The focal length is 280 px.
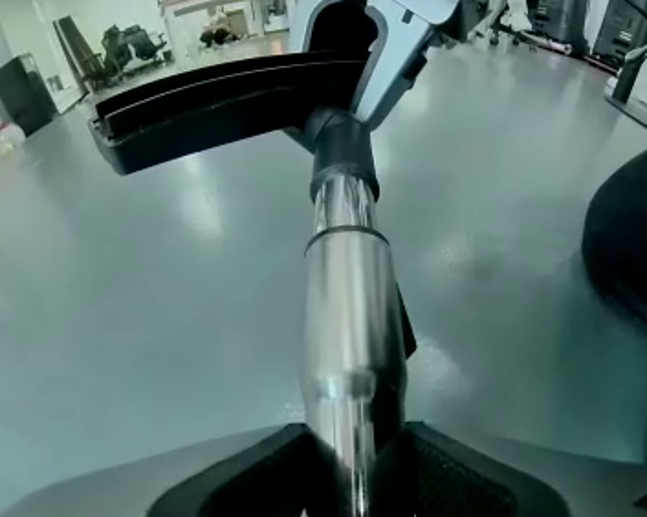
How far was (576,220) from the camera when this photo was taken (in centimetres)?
24.5

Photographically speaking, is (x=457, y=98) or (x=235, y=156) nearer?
(x=235, y=156)

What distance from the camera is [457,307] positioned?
19.4 cm

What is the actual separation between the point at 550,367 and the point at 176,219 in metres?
0.389

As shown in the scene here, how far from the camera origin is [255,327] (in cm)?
20.1

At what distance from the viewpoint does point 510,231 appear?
239mm

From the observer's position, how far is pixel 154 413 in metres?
0.167

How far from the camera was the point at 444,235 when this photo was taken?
24.4 cm

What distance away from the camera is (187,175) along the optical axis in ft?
1.268

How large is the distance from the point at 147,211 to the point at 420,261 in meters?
0.336

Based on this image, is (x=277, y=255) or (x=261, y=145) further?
(x=261, y=145)

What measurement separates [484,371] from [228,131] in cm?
23.0

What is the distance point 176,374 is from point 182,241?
0.149 metres

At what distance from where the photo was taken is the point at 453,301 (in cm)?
19.7

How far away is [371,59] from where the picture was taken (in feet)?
0.573

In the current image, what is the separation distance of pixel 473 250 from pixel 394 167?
0.157m

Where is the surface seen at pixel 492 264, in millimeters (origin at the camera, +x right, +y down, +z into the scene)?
(144, 3, 215)

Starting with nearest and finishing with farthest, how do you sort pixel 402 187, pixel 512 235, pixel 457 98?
1. pixel 512 235
2. pixel 402 187
3. pixel 457 98

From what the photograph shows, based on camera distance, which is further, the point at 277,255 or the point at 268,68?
the point at 277,255

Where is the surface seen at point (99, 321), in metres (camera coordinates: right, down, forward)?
(-0.212, 0.054, 0.225)

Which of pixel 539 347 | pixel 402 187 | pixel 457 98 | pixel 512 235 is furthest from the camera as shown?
pixel 457 98

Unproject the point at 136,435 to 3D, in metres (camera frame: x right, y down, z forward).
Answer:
(-0.136, 0.120, 0.157)

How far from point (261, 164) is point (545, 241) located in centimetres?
35.3
